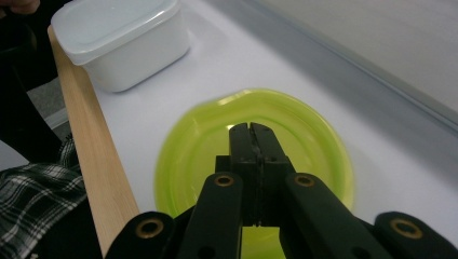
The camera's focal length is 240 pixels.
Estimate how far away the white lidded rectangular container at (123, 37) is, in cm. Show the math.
Real span ≈ 12.5 cm
Opposite edges: (61, 46), (188, 46)
Span in the image = 188 − 61 = 127 px
Depth = focal length × real span ÷ span in the image = 240 × 12.5 ÷ 127 = 23.6 cm
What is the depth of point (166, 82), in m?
0.265
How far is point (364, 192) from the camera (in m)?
0.170
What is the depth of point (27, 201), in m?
0.259
